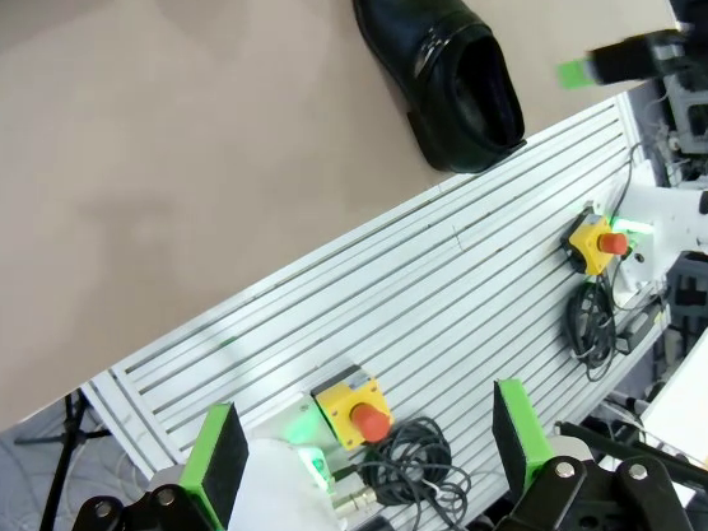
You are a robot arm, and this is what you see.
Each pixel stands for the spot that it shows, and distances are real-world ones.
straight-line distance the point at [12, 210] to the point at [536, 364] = 785 mm
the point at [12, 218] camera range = 304 mm
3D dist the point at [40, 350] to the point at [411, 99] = 398 mm
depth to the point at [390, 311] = 623 mm
